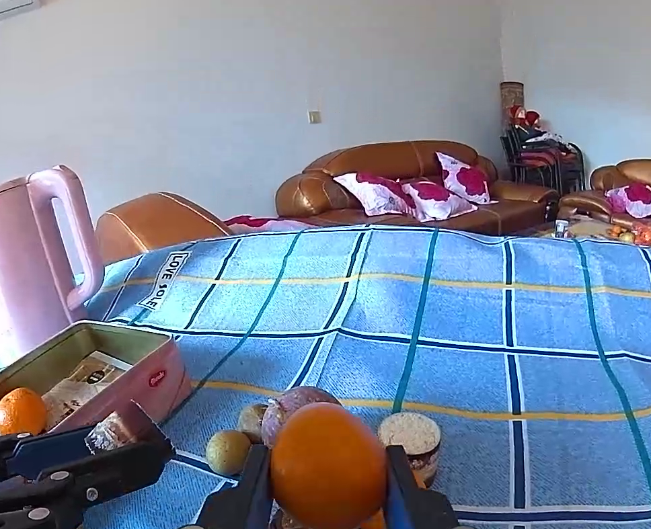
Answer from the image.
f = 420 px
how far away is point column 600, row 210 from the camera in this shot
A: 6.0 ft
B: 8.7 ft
B

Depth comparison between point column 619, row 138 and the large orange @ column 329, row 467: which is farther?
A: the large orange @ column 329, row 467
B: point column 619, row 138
B

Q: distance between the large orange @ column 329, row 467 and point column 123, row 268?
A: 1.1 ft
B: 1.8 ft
B

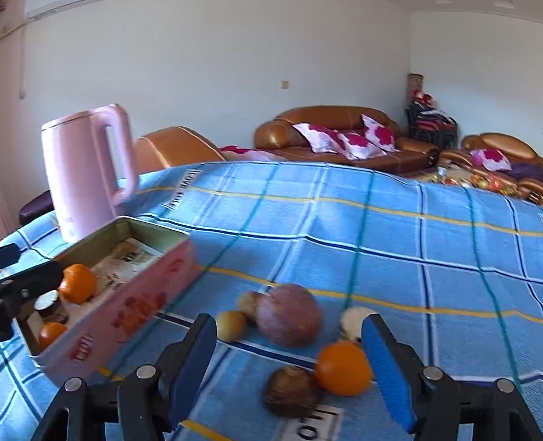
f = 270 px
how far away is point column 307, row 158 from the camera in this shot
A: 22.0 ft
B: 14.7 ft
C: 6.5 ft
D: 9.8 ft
C

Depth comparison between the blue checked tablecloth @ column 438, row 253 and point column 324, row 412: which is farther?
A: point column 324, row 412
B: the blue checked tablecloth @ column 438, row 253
B

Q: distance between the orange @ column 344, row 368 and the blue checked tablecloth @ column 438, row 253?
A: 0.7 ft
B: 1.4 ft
A

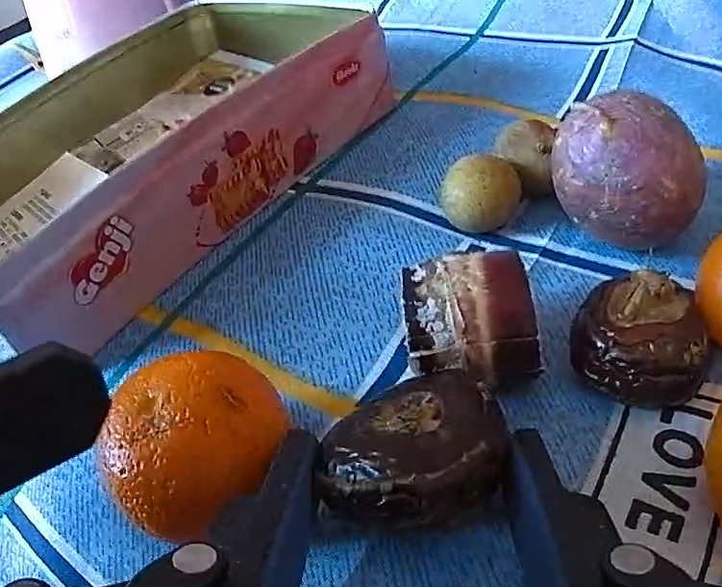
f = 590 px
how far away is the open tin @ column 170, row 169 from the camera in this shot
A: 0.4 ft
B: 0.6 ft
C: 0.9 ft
B

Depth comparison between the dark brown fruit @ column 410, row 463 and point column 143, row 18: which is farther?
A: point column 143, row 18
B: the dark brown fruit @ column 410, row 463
A

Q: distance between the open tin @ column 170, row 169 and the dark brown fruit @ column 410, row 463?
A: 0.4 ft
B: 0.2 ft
A

